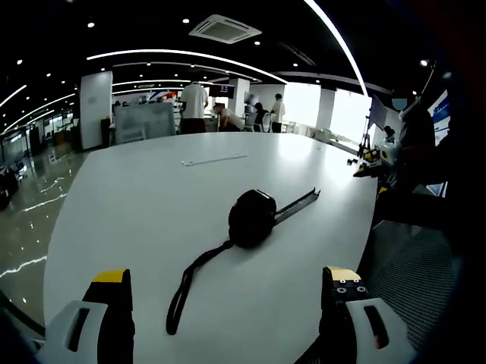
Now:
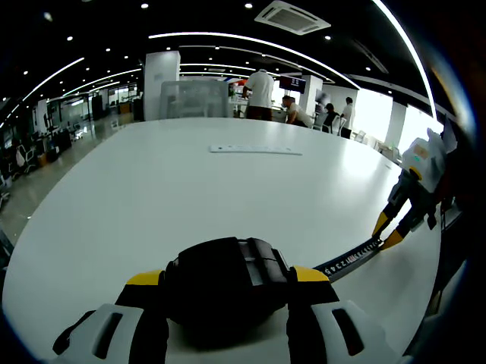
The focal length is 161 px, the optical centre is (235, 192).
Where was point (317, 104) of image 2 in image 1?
[245, 105]
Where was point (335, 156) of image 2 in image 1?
[272, 151]
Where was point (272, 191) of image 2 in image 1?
[242, 181]
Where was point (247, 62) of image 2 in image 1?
[176, 74]
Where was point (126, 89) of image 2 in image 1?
[60, 118]
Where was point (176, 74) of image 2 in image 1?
[109, 95]
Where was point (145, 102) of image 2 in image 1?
[82, 129]
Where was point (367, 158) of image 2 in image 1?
[301, 145]
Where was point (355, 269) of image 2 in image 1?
[304, 207]
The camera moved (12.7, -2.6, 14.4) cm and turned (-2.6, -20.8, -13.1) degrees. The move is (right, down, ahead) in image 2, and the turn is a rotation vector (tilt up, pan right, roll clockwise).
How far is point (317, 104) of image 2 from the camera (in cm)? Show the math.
Same point in image 1: (245, 105)
Lens distortion: too large to triangulate
Depth ≈ 456.4 cm
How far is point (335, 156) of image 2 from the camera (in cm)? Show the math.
Same point in image 1: (272, 151)
Lens distortion: too large to triangulate
Depth ≈ 53.4 cm
